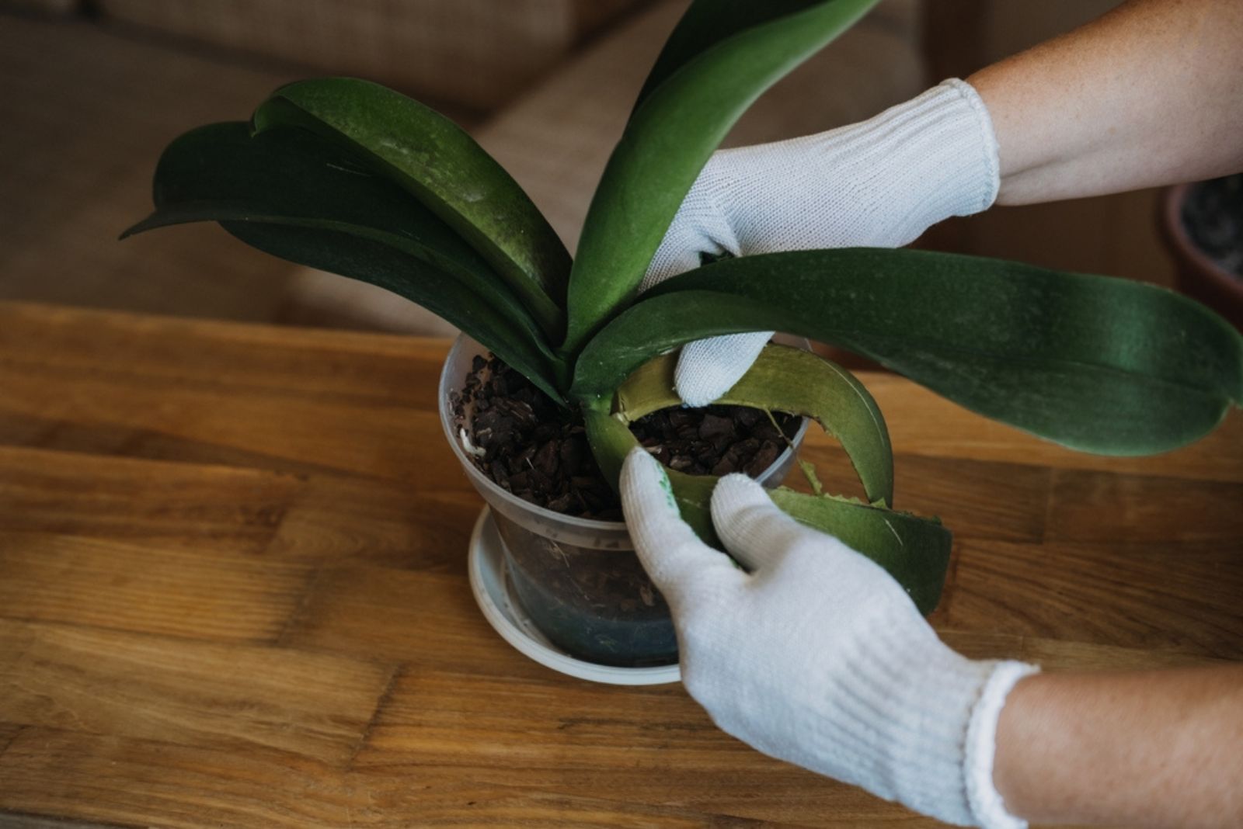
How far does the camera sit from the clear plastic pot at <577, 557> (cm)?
roughly 57.1 cm
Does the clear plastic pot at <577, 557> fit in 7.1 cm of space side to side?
no
